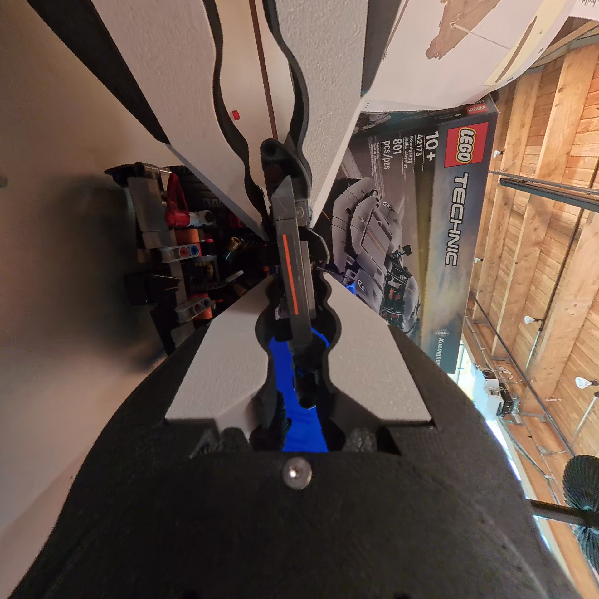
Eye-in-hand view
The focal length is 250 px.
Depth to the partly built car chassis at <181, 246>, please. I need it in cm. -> 13.4 centimeters.
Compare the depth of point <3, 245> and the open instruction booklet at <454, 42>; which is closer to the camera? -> Point <3, 245>.
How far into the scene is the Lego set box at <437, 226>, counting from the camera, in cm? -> 34.3 centimeters.
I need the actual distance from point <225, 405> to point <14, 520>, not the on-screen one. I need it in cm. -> 11.7 centimeters.
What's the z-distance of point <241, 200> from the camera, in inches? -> 4.2 inches.
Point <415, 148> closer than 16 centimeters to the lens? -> No.
